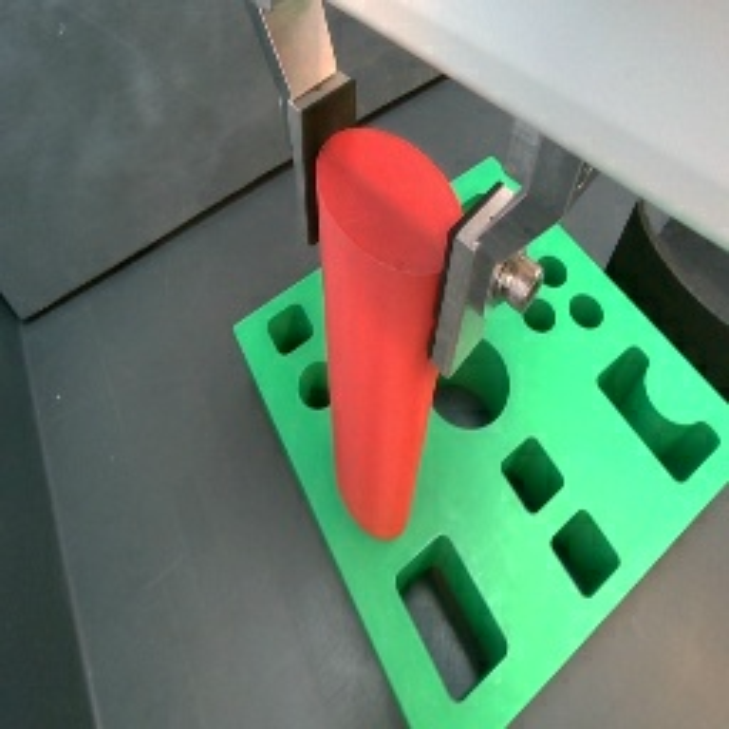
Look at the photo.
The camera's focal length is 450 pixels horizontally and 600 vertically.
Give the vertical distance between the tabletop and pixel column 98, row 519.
0mm

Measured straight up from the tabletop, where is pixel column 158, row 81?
73mm

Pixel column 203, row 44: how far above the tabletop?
79mm

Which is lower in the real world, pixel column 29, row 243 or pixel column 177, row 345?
Pixel column 177, row 345

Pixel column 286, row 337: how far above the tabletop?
25mm

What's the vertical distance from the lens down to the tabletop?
285mm

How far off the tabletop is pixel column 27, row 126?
81mm

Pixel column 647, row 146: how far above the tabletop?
244mm

